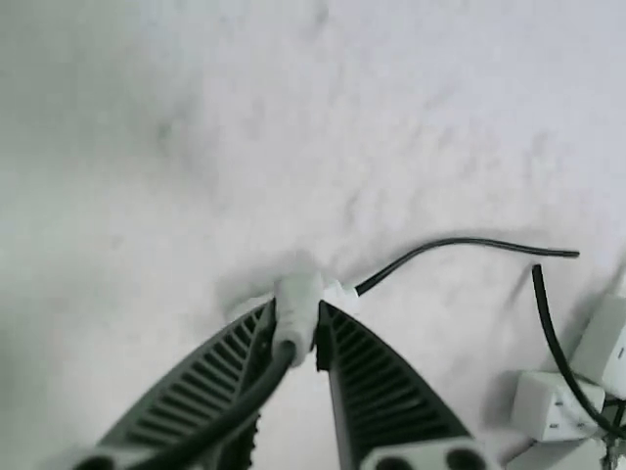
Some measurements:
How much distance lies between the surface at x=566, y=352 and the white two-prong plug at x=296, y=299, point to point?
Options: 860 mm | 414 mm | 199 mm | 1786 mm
199 mm
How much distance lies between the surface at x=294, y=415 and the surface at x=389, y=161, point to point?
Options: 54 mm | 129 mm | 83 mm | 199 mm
129 mm
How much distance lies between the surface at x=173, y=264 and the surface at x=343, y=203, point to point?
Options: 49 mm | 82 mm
82 mm
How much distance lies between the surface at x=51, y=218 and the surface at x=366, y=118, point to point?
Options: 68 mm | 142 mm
142 mm
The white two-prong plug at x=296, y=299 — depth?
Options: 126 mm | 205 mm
126 mm
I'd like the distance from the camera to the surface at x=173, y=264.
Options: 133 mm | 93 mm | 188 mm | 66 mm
188 mm
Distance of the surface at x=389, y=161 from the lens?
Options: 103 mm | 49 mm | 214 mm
214 mm
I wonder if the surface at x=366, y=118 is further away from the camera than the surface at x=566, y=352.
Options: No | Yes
No
